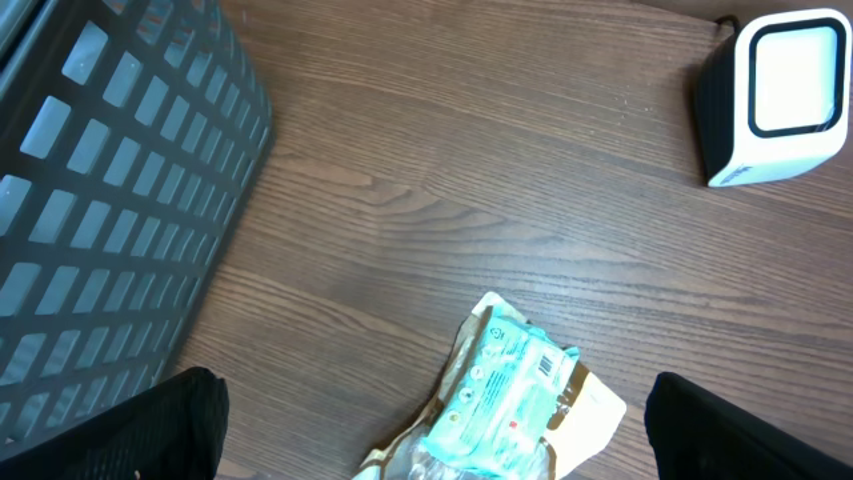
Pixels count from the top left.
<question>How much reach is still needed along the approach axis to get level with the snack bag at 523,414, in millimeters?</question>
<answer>I'd say 171 millimeters.</answer>
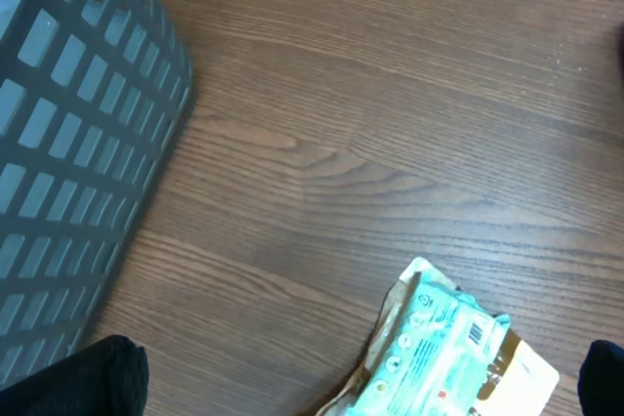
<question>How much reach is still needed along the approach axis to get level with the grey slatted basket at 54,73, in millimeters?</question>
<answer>I'd say 163 millimeters.</answer>
